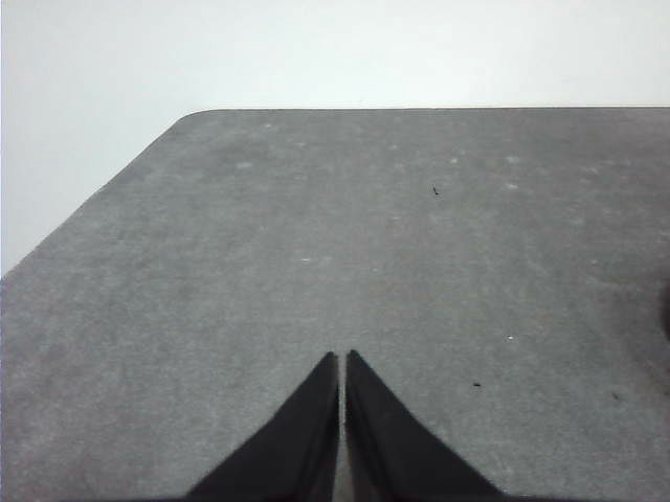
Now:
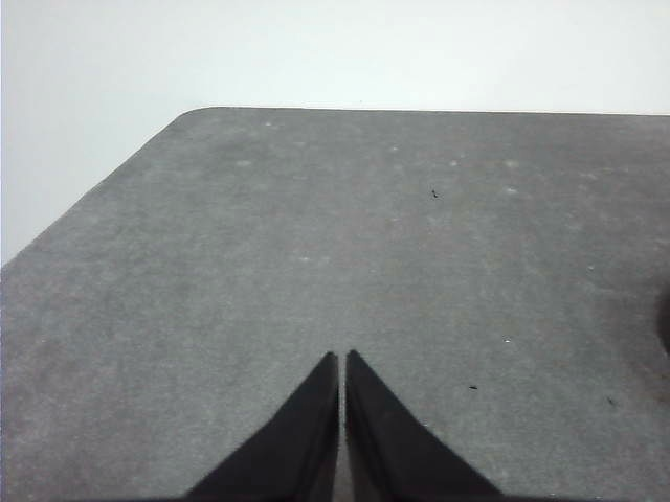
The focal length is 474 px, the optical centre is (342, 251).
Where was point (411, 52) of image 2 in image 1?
[410, 50]
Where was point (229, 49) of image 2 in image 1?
[228, 51]
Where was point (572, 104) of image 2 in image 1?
[572, 98]
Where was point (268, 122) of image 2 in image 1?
[268, 124]
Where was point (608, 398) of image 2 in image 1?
[613, 393]
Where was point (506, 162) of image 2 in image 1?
[507, 158]
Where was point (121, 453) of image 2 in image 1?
[127, 457]
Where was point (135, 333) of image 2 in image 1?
[138, 337]
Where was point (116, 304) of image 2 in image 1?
[119, 309]
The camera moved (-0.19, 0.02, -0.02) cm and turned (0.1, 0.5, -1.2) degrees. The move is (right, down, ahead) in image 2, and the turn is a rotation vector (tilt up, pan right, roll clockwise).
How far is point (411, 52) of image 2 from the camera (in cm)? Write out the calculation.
In image 1: (410, 50)
Lens distortion: small
With the camera's turn undone = (410, 50) rotated by (-0.1, -0.5, 1.2) degrees = (410, 53)
Parallax in x = 410 - 411 = -1 px, too small to triangulate
Depth ≈ 64.9 cm
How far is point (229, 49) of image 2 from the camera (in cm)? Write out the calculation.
In image 1: (228, 51)
Lens distortion: small
With the camera's turn undone = (228, 51) rotated by (-0.1, -0.5, 1.2) degrees = (228, 49)
Parallax in x = 228 - 229 = -1 px, too small to triangulate
Depth ≈ 65.4 cm
